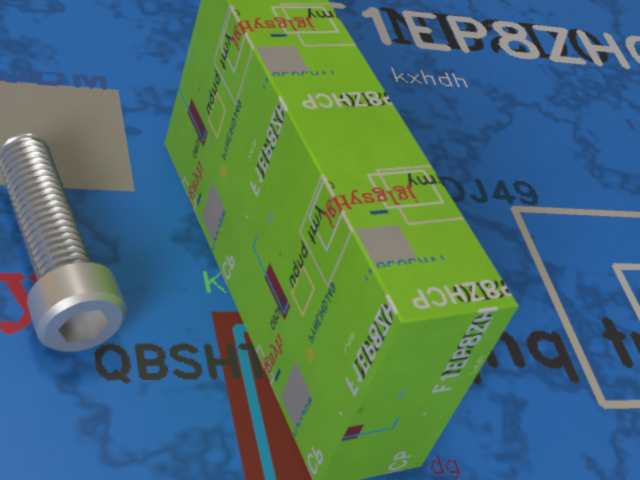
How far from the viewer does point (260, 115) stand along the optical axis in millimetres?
407

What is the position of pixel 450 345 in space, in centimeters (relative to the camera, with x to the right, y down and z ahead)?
(4.0, 3.2, 35.7)

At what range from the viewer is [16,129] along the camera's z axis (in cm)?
47.6

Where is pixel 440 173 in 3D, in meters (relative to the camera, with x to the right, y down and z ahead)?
(0.055, -0.030, 0.534)

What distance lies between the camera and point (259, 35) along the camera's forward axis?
413 mm

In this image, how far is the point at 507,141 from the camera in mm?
566

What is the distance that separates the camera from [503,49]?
0.623m

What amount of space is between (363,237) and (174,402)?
0.323 feet

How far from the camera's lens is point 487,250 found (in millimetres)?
506

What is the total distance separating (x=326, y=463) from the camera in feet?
1.269

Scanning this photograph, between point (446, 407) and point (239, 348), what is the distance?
3.32 inches

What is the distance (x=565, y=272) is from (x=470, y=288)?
170 millimetres

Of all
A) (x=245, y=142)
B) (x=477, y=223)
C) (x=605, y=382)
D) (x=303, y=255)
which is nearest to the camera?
(x=303, y=255)

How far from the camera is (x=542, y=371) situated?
1.526 ft

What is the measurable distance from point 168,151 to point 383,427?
170mm

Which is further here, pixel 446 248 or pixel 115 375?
pixel 115 375

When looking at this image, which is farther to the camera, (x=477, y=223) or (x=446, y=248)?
(x=477, y=223)

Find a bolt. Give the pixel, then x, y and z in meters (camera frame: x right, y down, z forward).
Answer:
[58, 253], at (-0.091, 0.005, 0.406)
